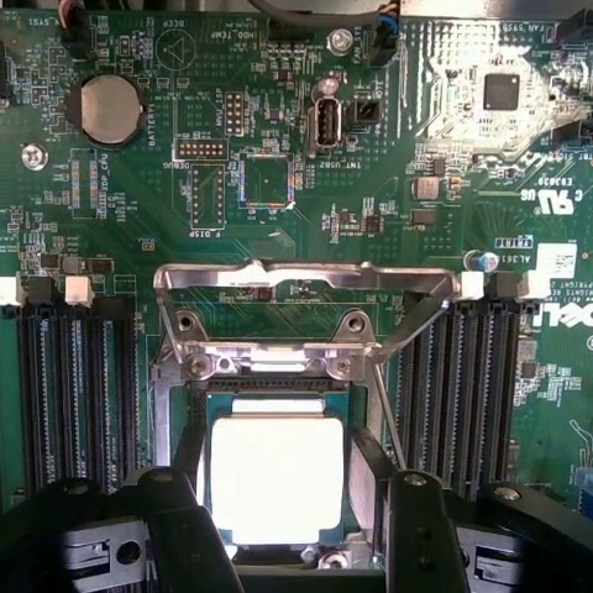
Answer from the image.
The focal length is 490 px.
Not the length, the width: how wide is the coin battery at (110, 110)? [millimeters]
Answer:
18 millimetres
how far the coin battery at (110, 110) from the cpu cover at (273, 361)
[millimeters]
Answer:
91 millimetres
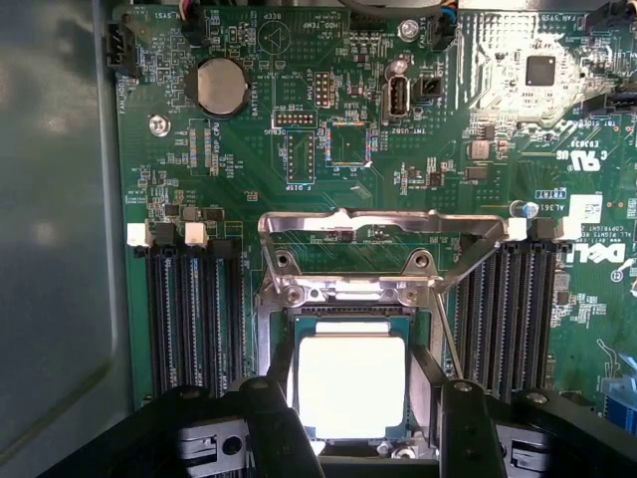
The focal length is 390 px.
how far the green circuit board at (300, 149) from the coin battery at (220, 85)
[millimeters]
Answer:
37 millimetres
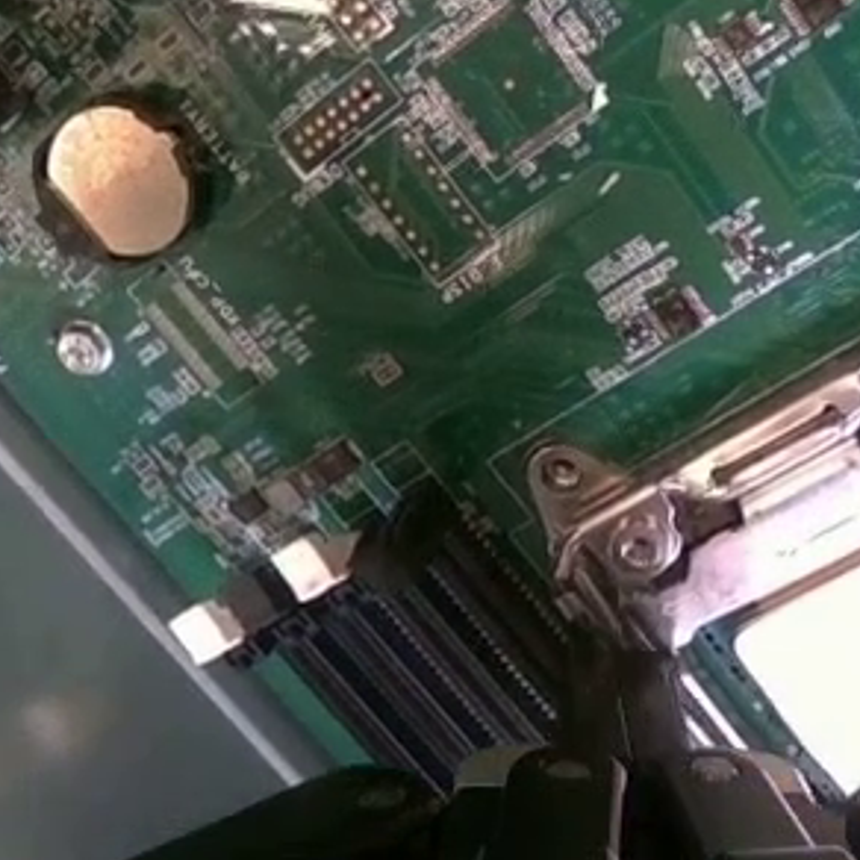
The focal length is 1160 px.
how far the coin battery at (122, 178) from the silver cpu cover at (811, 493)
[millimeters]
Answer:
96 millimetres
